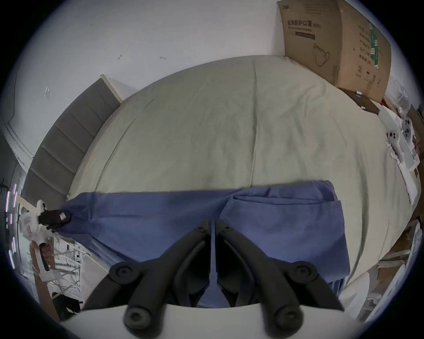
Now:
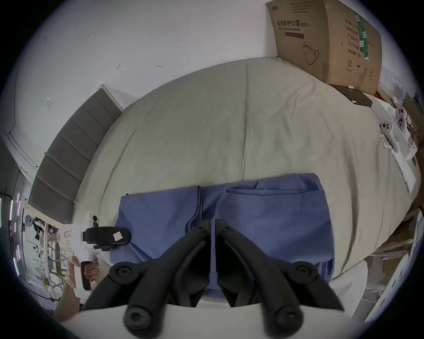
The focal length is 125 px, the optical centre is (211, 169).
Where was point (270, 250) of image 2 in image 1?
hidden
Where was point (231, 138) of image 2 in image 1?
[238, 136]
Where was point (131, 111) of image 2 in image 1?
[130, 103]
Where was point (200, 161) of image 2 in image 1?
[203, 160]
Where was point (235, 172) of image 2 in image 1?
[243, 174]
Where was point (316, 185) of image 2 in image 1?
[332, 194]
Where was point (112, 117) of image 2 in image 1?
[110, 109]
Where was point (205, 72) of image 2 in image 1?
[210, 66]
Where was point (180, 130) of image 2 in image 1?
[181, 123]
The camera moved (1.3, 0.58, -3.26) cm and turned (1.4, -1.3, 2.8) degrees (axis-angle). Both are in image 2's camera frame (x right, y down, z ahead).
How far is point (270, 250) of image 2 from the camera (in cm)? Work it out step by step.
Match in image 1: hidden, so can't triangulate
Depth by eye ≈ 14.2 cm
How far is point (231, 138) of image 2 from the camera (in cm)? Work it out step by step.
Match in image 1: (238, 136)
Lens distortion: small
With the camera's turn undone = (238, 136) rotated by (-1.4, 1.3, -2.8) degrees = (239, 138)
Disparity in x = 239 - 231 = 8 px, too small to triangulate
Depth by eye ≈ 27.9 cm
